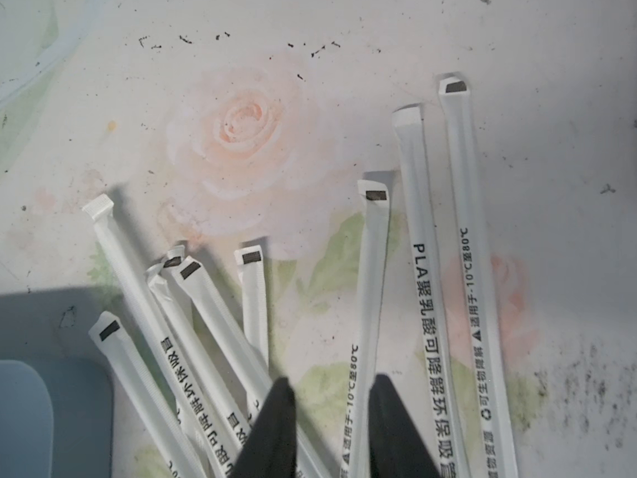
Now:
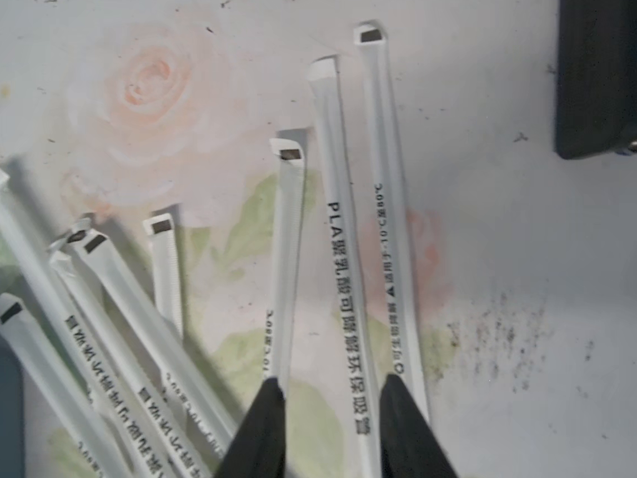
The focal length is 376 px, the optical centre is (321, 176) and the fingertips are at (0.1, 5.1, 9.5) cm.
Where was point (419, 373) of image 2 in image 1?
[507, 421]
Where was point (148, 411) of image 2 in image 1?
[235, 436]
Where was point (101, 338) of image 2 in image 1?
[192, 361]
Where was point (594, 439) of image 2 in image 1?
out of view
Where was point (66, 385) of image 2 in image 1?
[157, 404]
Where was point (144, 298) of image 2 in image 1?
[233, 325]
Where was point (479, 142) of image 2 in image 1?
[564, 192]
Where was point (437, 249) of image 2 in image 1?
[523, 295]
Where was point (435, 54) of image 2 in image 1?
[518, 106]
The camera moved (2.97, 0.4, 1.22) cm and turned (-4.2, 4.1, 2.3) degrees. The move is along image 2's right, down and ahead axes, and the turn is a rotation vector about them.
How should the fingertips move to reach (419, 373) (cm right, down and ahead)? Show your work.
Match in image 1: (507, 421)
Lens distortion: small
With the camera's turn undone = (507, 421) rotated by (4.2, -4.1, -2.3) degrees = (476, 370)
Disparity in x = 476 - 419 = 57 px
Pixels from centre = 476 - 321 = 155 px
Depth = (focal length * move right - pixels from centre * move ahead) / disparity = (376 * 2.97 - 155 * 1.22) / 57 = (1116.72 - 189.1) / 57 = 927.62 / 57 = 16.3 cm
Right of the camera: about 4.2 cm
Down from the camera: about 7.9 cm
From the fingertips = (right, down, depth) - fingertips = (4.2, 7.9, 16.3) - (0.1, 5.1, 9.5) = (4.1, 2.8, 6.8) cm
Would closing now pinch that exact spot? no
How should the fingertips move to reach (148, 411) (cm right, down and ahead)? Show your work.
Match in image 1: (235, 436)
Lens distortion: small
With the camera's turn undone = (235, 436) rotated by (4.2, -4.1, -2.3) degrees = (221, 405)
Disparity in x = 221 - 148 = 73 px
Pixels from centre = 221 - 321 = -100 px
Depth = (focal length * move right - pixels from centre * move ahead) / disparity = (376 * 2.97 - (-100) * 1.22) / 73 = (1116.72 - (-122)) / 73 = 1238.72 / 73 = 17.0 cm
Right of the camera: about -7.9 cm
Down from the camera: about 9.9 cm
From the fingertips = (right, down, depth) - fingertips = (-7.9, 9.9, 17.0) - (0.1, 5.1, 9.5) = (-8.0, 4.8, 7.5) cm
Would closing now pinch that exact spot? no
